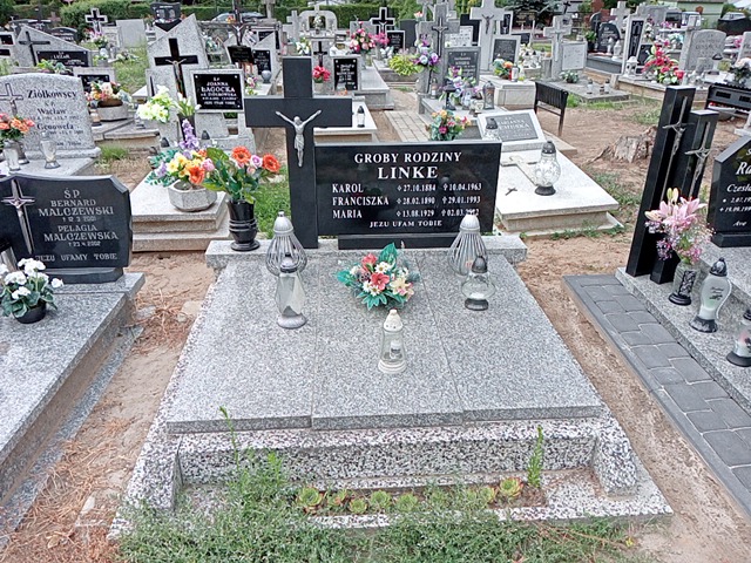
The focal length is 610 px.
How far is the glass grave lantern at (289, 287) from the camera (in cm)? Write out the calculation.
Opposite edges: (286, 255), (292, 329)
Physical size ≈ 32.7 cm
Size in pixels = √((292 - 286)² + (329 - 255)²) = 74 px
Distance from the camera = focal length × physical size / size in pixels = 610 × 32.7 / 74 = 269.6 cm
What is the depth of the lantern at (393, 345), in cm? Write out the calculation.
Opposite edges: (391, 309), (391, 374)
Physical size ≈ 25.5 cm
Size in pixels = 374 - 309 = 65 px
Distance from the camera = focal length × physical size / size in pixels = 610 × 25.5 / 65 = 239.3 cm
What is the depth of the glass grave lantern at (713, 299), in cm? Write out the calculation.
Opposite edges: (723, 257), (701, 332)
Physical size ≈ 37.8 cm
Size in pixels = √((723 - 701)² + (332 - 257)²) = 78 px
Distance from the camera = focal length × physical size / size in pixels = 610 × 37.8 / 78 = 295.6 cm
